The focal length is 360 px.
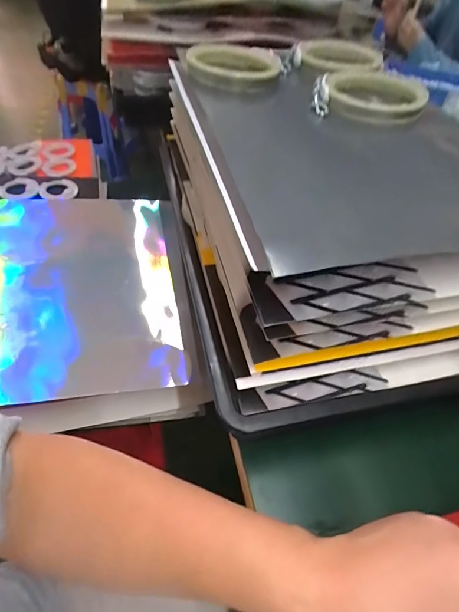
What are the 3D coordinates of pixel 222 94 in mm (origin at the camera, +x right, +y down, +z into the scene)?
(-9, -256, 435)

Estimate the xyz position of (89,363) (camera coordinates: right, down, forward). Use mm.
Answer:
(-173, 71, 446)

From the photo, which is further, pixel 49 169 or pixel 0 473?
pixel 49 169

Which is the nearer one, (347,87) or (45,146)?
(347,87)

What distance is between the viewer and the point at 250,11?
2.323ft

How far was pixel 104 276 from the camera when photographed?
0.53 meters

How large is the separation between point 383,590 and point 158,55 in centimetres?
79.1

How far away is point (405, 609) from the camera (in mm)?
191

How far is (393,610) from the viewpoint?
7.59 inches

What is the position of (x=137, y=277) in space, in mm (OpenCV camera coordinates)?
(-136, -42, 530)

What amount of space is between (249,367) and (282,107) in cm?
33.6

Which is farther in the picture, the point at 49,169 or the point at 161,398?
the point at 49,169

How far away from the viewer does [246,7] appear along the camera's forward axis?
698 mm

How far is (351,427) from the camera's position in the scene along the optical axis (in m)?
0.39

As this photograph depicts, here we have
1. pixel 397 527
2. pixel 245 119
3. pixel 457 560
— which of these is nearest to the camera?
pixel 457 560

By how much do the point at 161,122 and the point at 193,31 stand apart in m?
0.28

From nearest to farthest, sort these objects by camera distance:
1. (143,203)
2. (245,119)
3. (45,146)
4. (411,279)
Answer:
(411,279) → (245,119) → (143,203) → (45,146)

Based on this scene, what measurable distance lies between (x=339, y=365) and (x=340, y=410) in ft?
0.14

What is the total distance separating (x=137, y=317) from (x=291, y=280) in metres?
0.27

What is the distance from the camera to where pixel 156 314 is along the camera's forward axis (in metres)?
0.53

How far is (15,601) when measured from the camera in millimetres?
373

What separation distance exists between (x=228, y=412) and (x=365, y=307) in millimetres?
153

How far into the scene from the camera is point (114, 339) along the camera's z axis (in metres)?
0.47
